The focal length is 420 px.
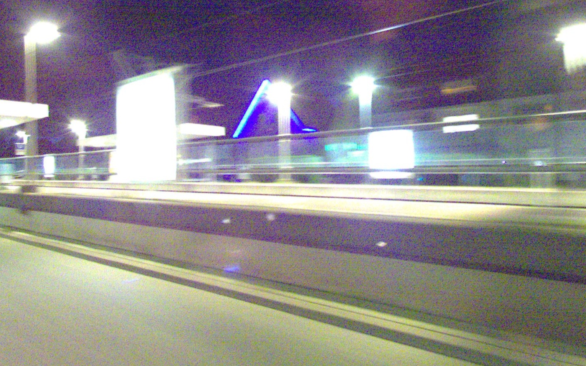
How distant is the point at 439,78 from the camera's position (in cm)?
3535

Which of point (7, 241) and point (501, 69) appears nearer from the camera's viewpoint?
point (7, 241)

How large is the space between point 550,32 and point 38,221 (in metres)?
10.2

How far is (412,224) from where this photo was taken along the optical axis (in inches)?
161

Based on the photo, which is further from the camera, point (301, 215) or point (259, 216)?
point (259, 216)

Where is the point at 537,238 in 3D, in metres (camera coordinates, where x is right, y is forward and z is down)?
(1.93, 3.54, 0.42)

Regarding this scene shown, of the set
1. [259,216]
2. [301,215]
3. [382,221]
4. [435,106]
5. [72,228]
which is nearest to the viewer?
[382,221]

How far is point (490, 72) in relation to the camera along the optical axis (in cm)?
3388

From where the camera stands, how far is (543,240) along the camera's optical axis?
3.48 metres

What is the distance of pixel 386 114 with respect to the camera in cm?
3638

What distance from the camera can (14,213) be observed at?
10.3 meters

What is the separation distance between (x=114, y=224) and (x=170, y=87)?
2721 mm

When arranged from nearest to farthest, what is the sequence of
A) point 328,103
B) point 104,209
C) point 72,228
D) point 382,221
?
point 382,221, point 104,209, point 72,228, point 328,103

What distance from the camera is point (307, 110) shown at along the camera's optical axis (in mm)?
46523

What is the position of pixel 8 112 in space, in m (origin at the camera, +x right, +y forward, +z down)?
(-9.58, 13.18, -2.30)

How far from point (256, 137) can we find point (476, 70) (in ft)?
111

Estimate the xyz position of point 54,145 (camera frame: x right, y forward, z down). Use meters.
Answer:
(-44.66, 74.27, -6.83)

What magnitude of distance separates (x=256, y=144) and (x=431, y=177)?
1641 centimetres

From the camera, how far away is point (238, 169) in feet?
18.7

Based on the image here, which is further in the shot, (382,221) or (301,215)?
(301,215)

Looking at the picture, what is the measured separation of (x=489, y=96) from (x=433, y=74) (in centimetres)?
645

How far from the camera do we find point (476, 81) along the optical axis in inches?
1307

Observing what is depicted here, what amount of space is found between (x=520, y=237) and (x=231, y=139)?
11.9 feet
